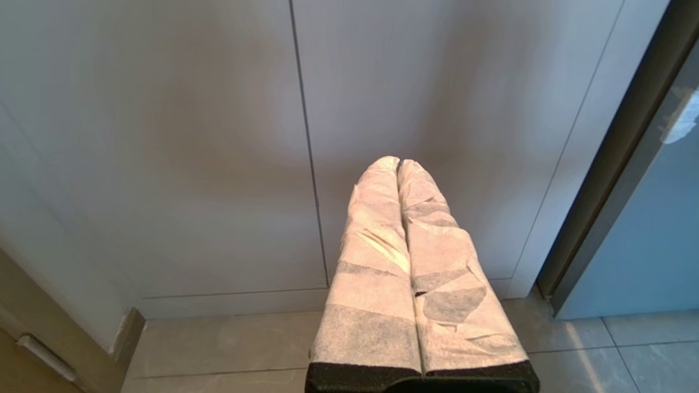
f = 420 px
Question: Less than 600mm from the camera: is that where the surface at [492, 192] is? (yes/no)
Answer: No.

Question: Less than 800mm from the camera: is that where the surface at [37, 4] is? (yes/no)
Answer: Yes.

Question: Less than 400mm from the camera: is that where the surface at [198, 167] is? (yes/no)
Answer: No.

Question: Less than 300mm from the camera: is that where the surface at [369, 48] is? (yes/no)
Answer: No.

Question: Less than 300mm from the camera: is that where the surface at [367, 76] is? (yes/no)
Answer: No.

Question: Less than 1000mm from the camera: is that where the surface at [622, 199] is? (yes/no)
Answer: Yes.

